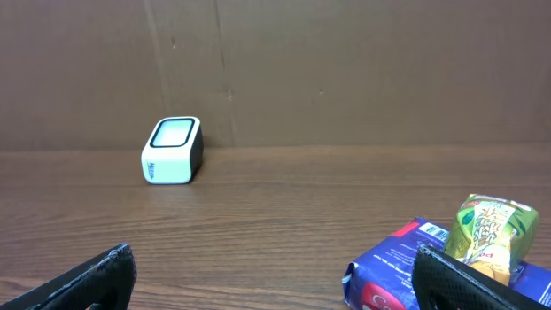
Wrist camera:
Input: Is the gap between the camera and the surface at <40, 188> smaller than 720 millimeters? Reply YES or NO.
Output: YES
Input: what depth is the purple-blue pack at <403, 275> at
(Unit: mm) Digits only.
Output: 236
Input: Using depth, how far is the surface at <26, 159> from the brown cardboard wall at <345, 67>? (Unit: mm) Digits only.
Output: 754
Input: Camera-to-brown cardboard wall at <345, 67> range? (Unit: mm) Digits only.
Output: 557
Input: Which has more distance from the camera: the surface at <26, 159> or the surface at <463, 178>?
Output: surface at <26, 159>
